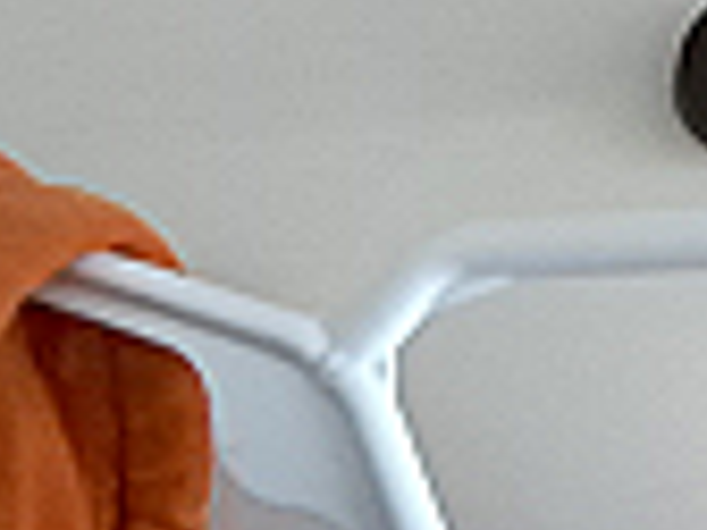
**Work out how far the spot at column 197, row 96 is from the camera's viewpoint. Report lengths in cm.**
25.4cm.

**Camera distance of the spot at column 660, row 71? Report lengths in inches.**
8.3in.

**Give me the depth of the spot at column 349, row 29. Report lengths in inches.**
9.6in.

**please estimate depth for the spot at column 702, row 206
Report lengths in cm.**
20.0cm.

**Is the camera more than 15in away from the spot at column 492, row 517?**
No.

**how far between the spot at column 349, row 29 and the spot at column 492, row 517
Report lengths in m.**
0.154m.

